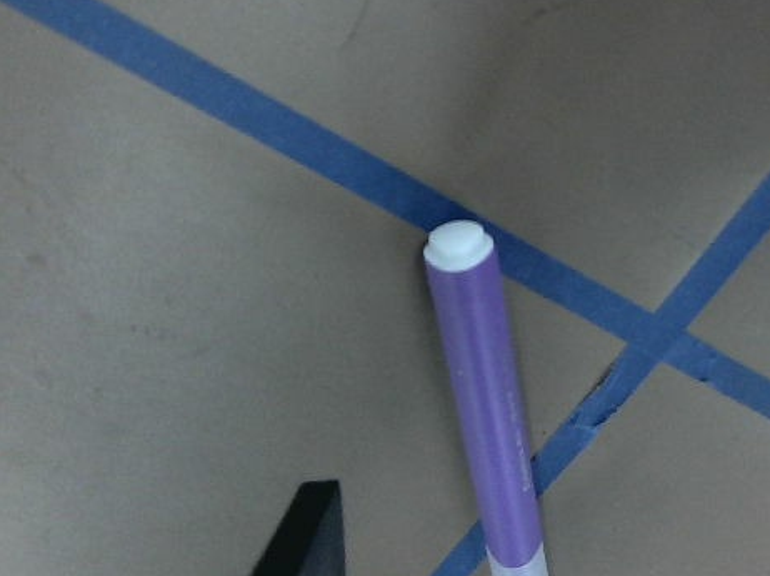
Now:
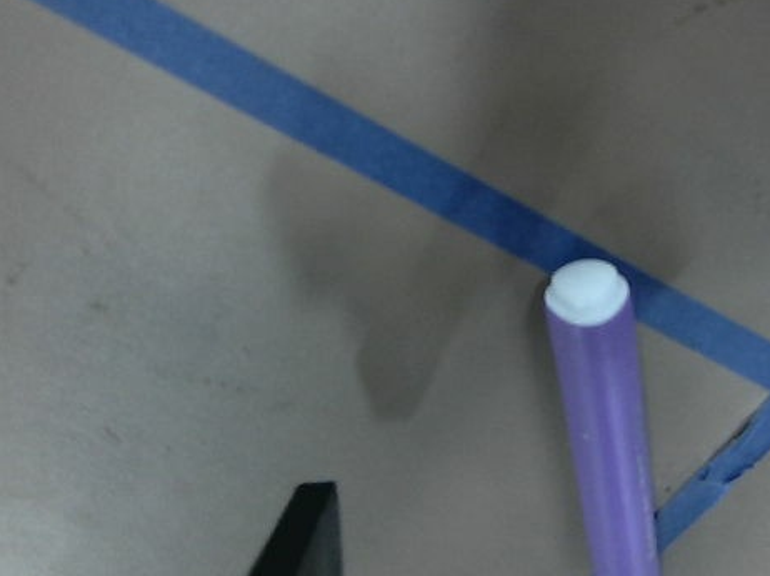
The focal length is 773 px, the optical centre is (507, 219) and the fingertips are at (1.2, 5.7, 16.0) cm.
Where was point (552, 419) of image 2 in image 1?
[439, 367]
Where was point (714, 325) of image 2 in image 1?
[574, 282]
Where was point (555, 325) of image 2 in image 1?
[433, 273]
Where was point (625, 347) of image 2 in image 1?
[492, 294]
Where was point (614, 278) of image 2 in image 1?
[480, 234]
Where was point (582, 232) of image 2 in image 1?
[456, 198]
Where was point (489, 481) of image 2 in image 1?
[385, 424]
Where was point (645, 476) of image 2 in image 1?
[517, 413]
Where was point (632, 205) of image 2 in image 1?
[495, 176]
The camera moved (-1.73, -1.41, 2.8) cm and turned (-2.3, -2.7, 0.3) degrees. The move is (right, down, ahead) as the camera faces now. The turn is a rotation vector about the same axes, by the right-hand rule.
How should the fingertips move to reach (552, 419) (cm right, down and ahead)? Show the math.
Same point in image 1: (439, 367)
Lens distortion: small
Without the rotation = (439, 367) rotated by (2.3, 2.7, -0.3) degrees = (477, 335)
Parallax in y = 335 − 419 = -84 px
Pixels from centre = 335 − 219 = 116 px
Depth = (focal length × move down − pixels from centre × move ahead) ÷ parallax = (773 × (-1.41) − 116 × 2.8) ÷ (-84) = (-1089.93 − 324.8) ÷ (-84) = -1414.73 ÷ (-84) = 16.8 cm
Right of the camera = (x − centre x) × depth ÷ focal length = (552 − 507) × 16.8 ÷ 773 = 1.0 cm
Down from the camera = (y − centre y) × depth ÷ focal length = (419 − 219) × 16.8 ÷ 773 = 4.3 cm
Offset = (right, down, depth) − fingertips = (1.0, 4.3, 16.8) − (1.2, 5.7, 16.0) = (-0.2, -1.4, 0.8) cm
Is that point where the fingertips would close? maybe
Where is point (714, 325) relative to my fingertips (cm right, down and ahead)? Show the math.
Same point in image 1: (574, 282)
Lens distortion: small
Without the rotation = (574, 282) rotated by (2.3, 2.7, -0.3) degrees = (611, 251)
Parallax in x = 611 − 714 = -103 px
Pixels from centre = 611 − 507 = 104 px
Depth = (focal length × move right − pixels from centre × move ahead) ÷ parallax = (773 × (-1.73) − 104 × 2.8) ÷ (-103) = (-1337.29 − 291.2) ÷ (-103) = -1628.49 ÷ (-103) = 15.8 cm
Right of the camera = (x − centre x) × depth ÷ focal length = (714 − 507) × 15.8 ÷ 773 = 4.2 cm
Down from the camera = (y − centre y) × depth ÷ focal length = (325 − 219) × 15.8 ÷ 773 = 2.2 cm
Offset = (right, down, depth) − fingertips = (4.2, 2.2, 15.8) − (1.2, 5.7, 16.0) = (3.0, -3.5, -0.2) cm
Is that point where the fingertips would close? no
